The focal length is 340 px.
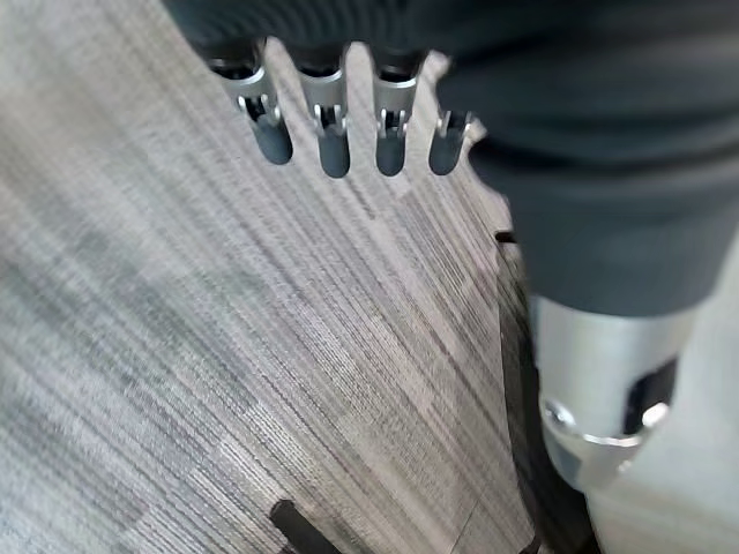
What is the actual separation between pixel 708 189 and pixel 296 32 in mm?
77

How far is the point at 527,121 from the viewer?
5.0 cm

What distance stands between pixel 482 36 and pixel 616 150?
2.5 cm

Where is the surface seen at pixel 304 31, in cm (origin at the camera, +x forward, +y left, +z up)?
(7.0, 1.5, 4.9)

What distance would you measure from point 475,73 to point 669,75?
2.4cm

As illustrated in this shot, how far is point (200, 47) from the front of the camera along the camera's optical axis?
0.084 metres

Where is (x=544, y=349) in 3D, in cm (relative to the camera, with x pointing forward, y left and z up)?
(6.7, -3.3, -1.5)

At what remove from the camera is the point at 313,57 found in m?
0.106

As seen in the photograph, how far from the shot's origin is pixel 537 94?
1.83 inches

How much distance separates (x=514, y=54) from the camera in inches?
1.83

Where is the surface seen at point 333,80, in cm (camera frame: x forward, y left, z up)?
(12.4, 1.6, 7.0)

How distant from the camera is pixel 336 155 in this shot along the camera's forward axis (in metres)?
0.165

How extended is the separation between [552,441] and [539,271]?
42mm

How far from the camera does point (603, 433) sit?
0.064m

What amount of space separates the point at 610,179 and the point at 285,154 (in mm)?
125

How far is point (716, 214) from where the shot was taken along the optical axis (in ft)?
0.168

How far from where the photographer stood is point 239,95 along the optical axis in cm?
10.8
